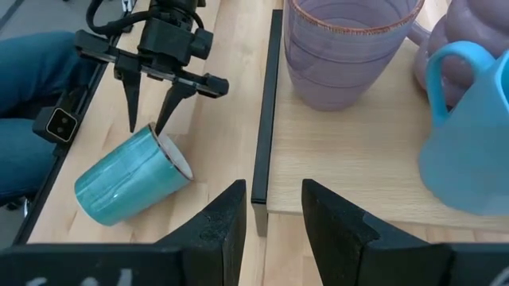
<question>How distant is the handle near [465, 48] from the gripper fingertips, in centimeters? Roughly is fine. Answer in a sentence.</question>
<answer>The handle near [465, 48] is located 16 centimeters from the end effector's fingertips.</answer>
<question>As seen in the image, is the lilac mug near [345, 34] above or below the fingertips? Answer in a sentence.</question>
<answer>In the image, the lilac mug near [345, 34] is above the fingertips.</answer>
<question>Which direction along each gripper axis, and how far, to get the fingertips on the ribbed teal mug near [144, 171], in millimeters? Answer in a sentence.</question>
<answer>Move the gripper 141 millimeters left, 83 millimeters down and 182 millimeters forward.</answer>
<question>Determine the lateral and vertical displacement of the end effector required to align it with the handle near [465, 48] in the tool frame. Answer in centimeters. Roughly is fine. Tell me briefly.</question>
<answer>The gripper should go 12 centimeters right and 6 centimeters up.</answer>
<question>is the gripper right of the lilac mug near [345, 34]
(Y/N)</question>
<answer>N.</answer>
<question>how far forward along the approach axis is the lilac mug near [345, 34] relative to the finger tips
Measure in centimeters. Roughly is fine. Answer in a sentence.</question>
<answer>Moving straight along its axis, the tool tip reaches the level of the lilac mug near [345, 34] after 8 centimeters.</answer>
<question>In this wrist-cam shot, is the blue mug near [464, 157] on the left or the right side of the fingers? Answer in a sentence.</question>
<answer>With the gripper as reference, the blue mug near [464, 157] sits to the right.</answer>
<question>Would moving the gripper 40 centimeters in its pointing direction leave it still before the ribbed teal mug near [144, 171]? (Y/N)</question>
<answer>N.</answer>
